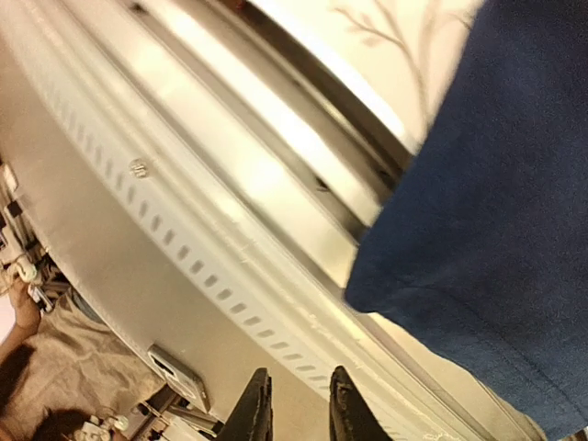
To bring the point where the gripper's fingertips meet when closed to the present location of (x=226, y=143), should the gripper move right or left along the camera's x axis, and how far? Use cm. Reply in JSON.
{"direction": "left", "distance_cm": 2.6}

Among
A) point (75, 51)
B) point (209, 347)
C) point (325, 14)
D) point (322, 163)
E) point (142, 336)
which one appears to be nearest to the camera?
point (325, 14)

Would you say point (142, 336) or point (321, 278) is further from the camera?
point (142, 336)

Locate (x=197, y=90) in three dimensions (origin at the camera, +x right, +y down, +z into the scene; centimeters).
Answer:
(-3.5, -4.6, 10.2)

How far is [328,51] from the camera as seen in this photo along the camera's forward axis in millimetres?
75

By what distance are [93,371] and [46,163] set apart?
2.043 feet

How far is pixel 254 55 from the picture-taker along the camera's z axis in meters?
0.09

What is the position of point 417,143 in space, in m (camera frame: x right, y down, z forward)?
(0.033, -0.020, 0.079)

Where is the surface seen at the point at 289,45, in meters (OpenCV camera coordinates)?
(-0.002, -0.049, 0.079)

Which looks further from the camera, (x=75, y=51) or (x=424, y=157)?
(x=75, y=51)

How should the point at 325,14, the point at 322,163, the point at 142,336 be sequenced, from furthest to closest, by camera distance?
the point at 142,336, the point at 322,163, the point at 325,14

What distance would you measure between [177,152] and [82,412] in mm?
815

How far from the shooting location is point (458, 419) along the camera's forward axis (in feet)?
0.46

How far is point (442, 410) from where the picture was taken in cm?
14.0

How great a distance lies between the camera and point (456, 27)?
0.188 feet

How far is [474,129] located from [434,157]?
1.4 cm

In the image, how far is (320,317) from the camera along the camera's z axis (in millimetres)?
139

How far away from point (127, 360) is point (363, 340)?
734mm

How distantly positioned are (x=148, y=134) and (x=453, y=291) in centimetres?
13.8

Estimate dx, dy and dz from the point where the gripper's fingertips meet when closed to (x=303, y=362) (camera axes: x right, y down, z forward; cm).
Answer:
(0.3, 3.2, 7.9)

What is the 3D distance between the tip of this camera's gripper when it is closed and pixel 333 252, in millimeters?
47

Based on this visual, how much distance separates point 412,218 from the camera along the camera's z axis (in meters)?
0.09

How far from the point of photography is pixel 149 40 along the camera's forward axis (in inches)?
3.87

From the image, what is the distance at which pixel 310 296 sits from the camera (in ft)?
0.44

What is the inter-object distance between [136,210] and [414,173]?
0.504 ft

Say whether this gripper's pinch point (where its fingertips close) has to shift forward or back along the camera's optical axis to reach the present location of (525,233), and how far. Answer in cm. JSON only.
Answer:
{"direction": "back", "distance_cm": 2.0}

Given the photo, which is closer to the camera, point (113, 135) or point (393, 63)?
point (393, 63)
